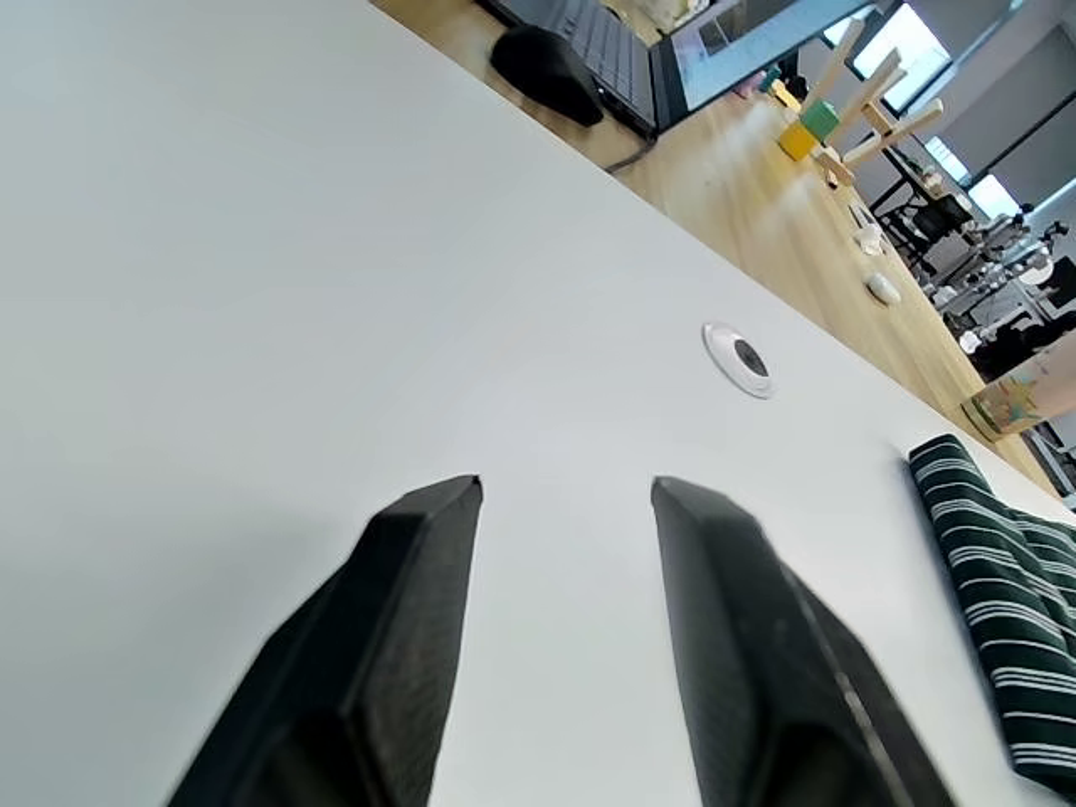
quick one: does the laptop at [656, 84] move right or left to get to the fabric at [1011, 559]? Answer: right
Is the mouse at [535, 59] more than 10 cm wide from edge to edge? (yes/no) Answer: No.
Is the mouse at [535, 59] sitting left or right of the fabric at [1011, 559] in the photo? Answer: left
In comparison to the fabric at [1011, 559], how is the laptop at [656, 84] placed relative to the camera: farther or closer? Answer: farther
